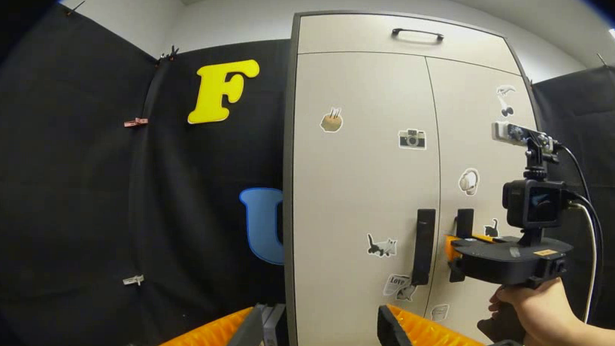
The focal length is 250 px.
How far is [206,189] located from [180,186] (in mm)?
107

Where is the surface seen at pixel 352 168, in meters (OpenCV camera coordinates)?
(0.077, -0.010, 0.404)

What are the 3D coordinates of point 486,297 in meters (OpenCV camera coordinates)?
(0.391, 0.294, 0.346)

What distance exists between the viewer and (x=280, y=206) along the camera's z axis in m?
0.794

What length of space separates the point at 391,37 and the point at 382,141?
0.907ft

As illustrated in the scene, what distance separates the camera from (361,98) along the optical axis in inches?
16.29

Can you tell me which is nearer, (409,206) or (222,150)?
(409,206)

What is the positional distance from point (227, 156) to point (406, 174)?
2.110 feet

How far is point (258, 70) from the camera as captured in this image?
86.5 centimetres

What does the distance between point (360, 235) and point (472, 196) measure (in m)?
0.231

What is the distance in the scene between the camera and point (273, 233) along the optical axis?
791mm

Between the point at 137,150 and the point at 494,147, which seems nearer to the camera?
the point at 494,147

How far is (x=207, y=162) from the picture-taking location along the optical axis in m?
0.839

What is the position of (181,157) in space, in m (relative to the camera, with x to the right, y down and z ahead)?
(-0.486, -0.079, 0.843)

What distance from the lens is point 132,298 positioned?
0.631 meters

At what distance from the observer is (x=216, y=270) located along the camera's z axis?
79.6 centimetres

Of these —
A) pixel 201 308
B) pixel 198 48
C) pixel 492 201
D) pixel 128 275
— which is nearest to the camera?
pixel 492 201

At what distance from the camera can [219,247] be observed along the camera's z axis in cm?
80.3

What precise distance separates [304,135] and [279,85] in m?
0.535

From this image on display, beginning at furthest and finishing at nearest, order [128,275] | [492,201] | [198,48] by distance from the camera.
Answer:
[198,48] → [128,275] → [492,201]

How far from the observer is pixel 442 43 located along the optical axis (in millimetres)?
405

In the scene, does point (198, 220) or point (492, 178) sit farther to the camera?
point (198, 220)

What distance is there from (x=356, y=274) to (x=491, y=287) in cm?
31.4
